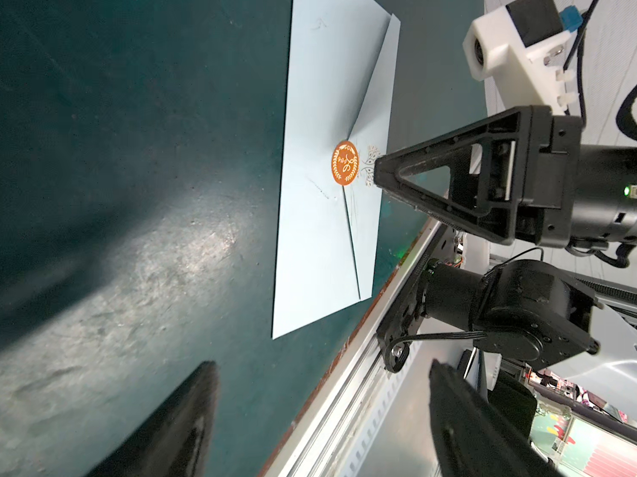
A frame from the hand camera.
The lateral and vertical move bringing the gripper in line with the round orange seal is 1.5 centimetres right and 2.7 centimetres up.
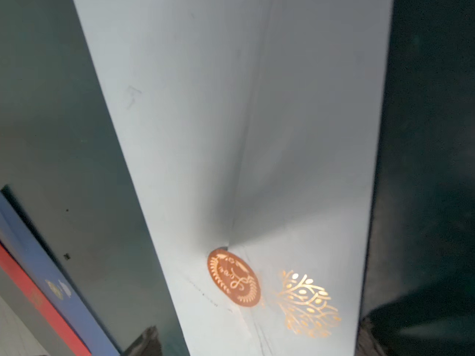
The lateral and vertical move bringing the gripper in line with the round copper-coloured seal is 1.0 centimetres left and 0.6 centimetres up.
